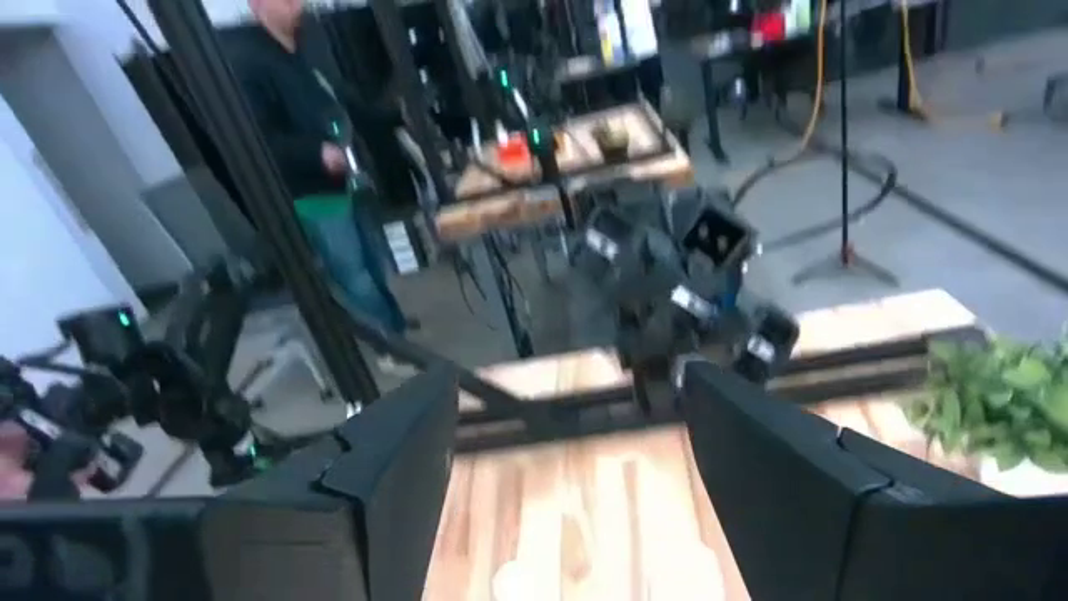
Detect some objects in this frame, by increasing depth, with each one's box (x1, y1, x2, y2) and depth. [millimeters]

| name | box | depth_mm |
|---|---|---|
| green leafy plant | [904, 336, 1068, 472] | 403 |
| wooden workbench | [424, 290, 978, 601] | 550 |
| red object | [497, 135, 531, 167] | 1960 |
| black stand | [793, 2, 899, 287] | 2346 |
| yellow cable | [899, 0, 1006, 130] | 3604 |
| black stand | [701, 57, 729, 165] | 3610 |

